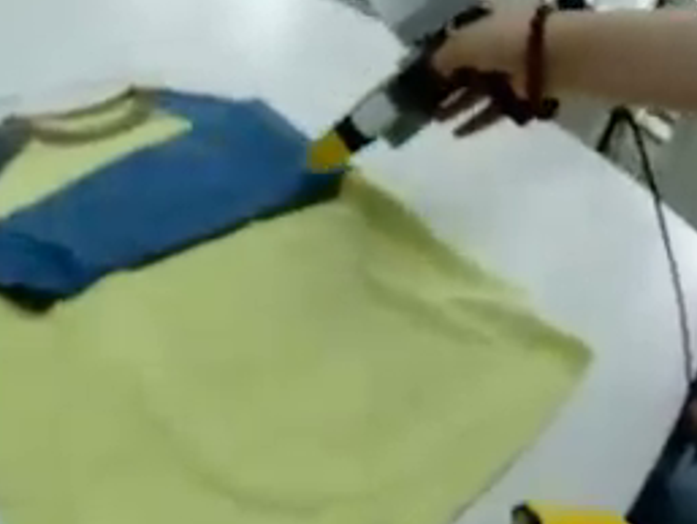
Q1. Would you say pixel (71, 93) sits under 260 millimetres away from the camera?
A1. no

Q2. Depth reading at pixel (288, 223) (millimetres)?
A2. 403 millimetres

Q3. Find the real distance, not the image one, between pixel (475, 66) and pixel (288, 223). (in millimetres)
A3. 170 millimetres

